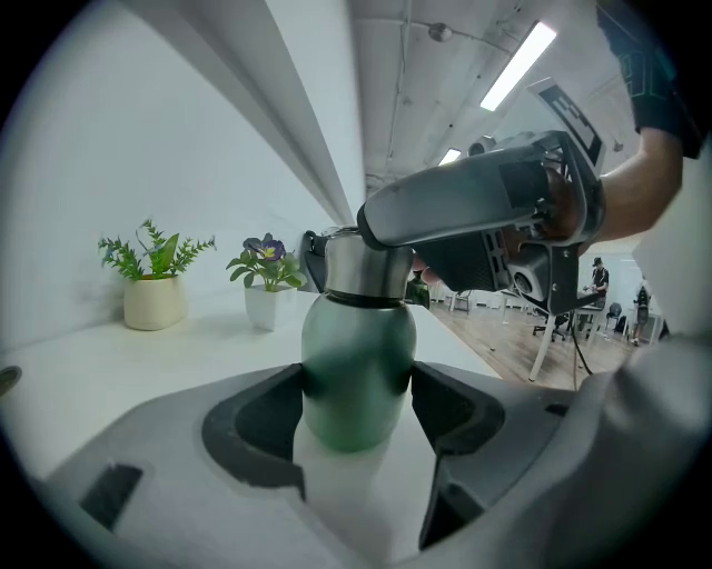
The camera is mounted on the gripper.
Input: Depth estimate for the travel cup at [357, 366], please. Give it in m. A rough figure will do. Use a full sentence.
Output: From the lens, the travel cup at [357, 366] is about 0.07m away.
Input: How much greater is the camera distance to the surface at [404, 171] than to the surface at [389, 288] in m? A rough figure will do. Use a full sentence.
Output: Compared with the surface at [389, 288], the surface at [404, 171] is farther from the lens by 3.56m.
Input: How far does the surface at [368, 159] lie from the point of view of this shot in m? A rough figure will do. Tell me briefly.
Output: The depth of the surface at [368, 159] is 3.27m.
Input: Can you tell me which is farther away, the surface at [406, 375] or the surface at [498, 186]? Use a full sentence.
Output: Of the two, the surface at [406, 375] and the surface at [498, 186], the farther is the surface at [406, 375].
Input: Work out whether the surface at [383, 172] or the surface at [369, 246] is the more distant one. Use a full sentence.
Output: Between the surface at [383, 172] and the surface at [369, 246], the one lying at greater depth is the surface at [383, 172].
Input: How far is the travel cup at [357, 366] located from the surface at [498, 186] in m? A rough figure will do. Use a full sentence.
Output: The straight-line distance between the travel cup at [357, 366] and the surface at [498, 186] is 0.09m.
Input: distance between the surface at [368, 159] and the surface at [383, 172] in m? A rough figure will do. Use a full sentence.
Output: From the surface at [368, 159] to the surface at [383, 172] it is 0.66m.
